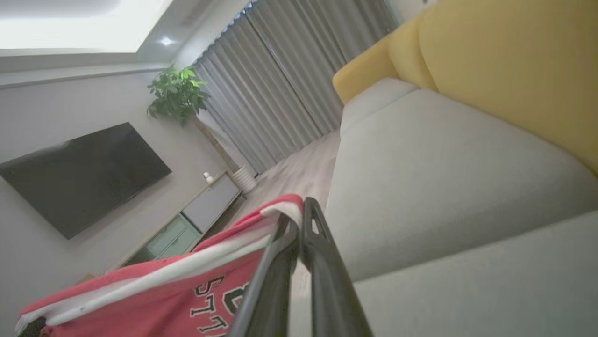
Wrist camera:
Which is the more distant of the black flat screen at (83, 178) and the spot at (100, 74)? spot at (100, 74)
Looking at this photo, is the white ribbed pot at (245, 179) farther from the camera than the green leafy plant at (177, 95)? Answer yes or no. yes
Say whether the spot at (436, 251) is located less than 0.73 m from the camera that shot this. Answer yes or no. yes
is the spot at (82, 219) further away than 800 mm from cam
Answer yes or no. yes
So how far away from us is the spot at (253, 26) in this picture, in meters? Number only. 3.134
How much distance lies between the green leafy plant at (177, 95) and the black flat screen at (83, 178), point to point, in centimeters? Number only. 148.6
